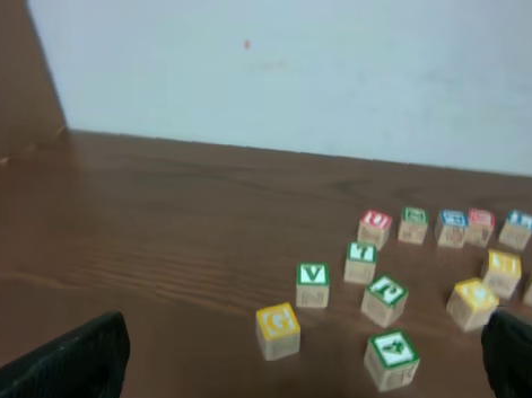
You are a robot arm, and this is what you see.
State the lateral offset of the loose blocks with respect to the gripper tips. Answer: Around 7.5 centimeters to the right.
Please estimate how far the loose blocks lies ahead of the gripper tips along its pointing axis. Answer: Looks like 18.2 centimeters.
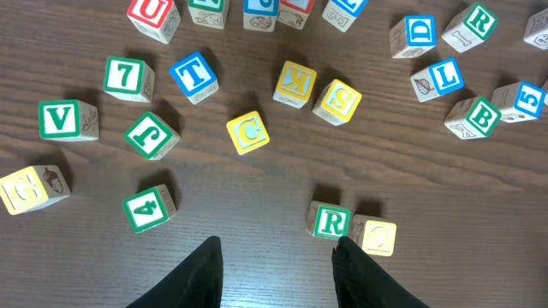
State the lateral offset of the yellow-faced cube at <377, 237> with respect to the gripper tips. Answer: Around 9.2 centimeters to the right.
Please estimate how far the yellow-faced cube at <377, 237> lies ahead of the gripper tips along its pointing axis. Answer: Looks like 12.1 centimeters.
